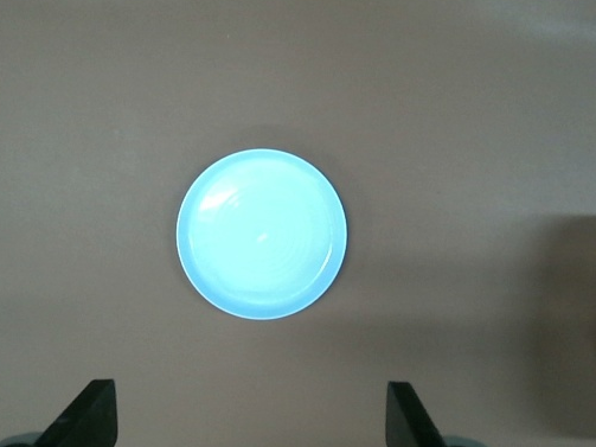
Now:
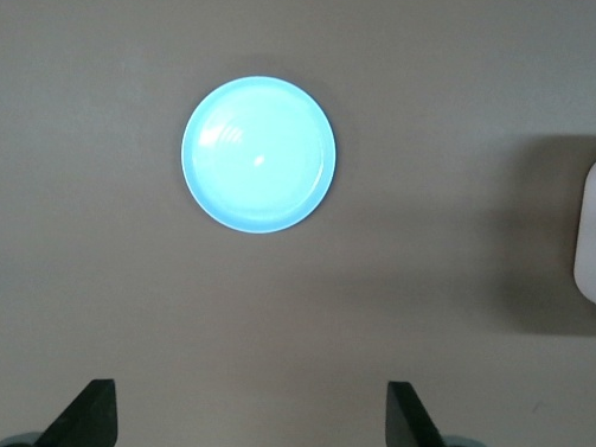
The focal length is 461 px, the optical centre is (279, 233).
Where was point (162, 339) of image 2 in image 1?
[146, 440]
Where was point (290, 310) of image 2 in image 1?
[294, 406]
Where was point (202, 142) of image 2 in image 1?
[199, 218]
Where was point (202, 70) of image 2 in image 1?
[202, 141]
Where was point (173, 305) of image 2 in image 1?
[160, 399]
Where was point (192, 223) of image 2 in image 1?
[185, 306]
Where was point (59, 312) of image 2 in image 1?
[29, 406]
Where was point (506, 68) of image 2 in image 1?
[527, 143]
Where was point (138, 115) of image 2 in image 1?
[130, 187]
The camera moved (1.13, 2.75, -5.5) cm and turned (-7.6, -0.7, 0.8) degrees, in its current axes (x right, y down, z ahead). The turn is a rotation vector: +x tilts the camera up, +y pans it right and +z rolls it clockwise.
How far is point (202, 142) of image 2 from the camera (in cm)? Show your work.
Same point in image 1: (199, 218)
Lens distortion: small
Without the rotation = (199, 218) rotated by (7.6, 0.7, -0.8) degrees = (203, 157)
Parallax in y = 157 - 142 = 15 px
Pixels from centre = 157 - 233 = -76 px
Depth = (focal length × move down - pixels from centre × move ahead) / parallax = (461 × 2.75 - (-76) × (-5.5)) / 15 = (1267.75 - 418) / 15 = 849.75 / 15 = 56.6 cm
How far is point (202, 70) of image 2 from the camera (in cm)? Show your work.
Same point in image 1: (202, 141)
Lens distortion: small
Without the rotation = (202, 141) rotated by (7.6, 0.7, -0.8) degrees = (203, 77)
Parallax in y = 77 - 70 = 7 px, too small to triangulate
Depth by eye ≈ 55.5 cm
